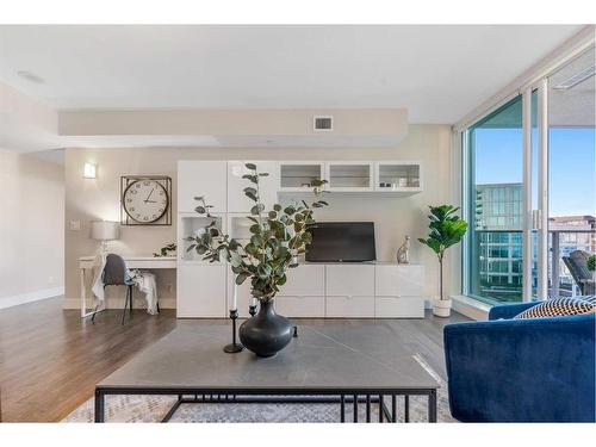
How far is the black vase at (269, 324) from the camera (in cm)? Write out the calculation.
Edge pixels: (273, 299), (240, 342)
Real size ≈ 24.5 cm
Size in the image = √((273 − 240)² + (342 − 299)²) = 54 px
Focal length ≈ 320 px
Depth = focal length × real size / size in the image = 320 × 24.5 / 54 = 145.2 cm
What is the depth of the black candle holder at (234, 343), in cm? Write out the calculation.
Edge pixels: (230, 310), (236, 353)
Real size ≈ 21.2 cm
Size in the image = √((236 − 230)² + (353 − 310)²) = 43 px
Depth = focal length × real size / size in the image = 320 × 21.2 / 43 = 157.8 cm
